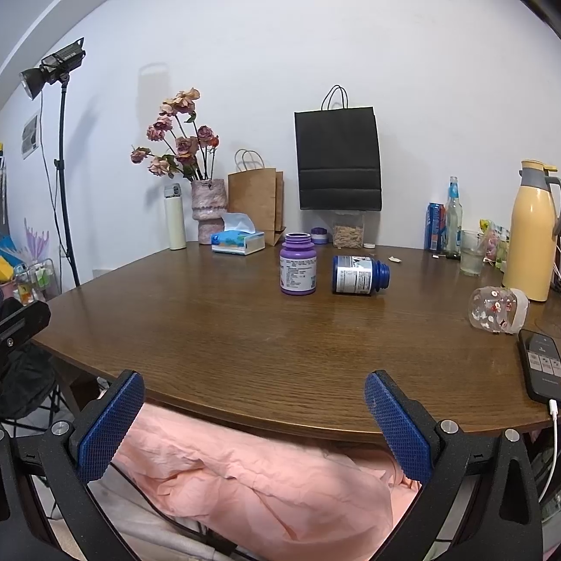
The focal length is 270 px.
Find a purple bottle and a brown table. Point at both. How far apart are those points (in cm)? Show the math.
Purple bottle: pixel (298, 270), depth ≈ 42.8 cm
Brown table: pixel (216, 345), depth ≈ 31.3 cm
Offset in the image plane ≈ 15.4 cm
Depth offset = 42.8 - 31.3 = 11.5 cm
Straight-line distance = √(offset in the image plane² + depth offset²) = √(15.4² + 11.5²) = 19.2 cm
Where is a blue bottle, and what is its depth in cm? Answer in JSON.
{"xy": [358, 275], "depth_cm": 40.6}
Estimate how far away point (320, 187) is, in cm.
73.3
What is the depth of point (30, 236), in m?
1.545
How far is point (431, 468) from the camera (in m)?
0.050
